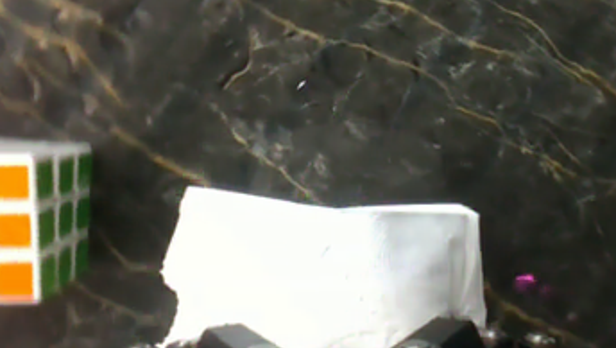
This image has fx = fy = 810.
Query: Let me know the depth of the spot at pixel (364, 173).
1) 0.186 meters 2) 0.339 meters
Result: 2
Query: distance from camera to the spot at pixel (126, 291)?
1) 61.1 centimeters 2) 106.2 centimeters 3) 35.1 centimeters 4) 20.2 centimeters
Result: 3
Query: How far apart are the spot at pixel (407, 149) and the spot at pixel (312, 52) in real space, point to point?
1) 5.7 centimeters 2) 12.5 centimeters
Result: 1
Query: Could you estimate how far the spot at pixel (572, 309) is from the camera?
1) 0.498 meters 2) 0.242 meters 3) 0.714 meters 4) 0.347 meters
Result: 4
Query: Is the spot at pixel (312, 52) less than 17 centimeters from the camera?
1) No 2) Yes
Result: 1
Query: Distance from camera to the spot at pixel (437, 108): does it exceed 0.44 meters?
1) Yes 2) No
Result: 2
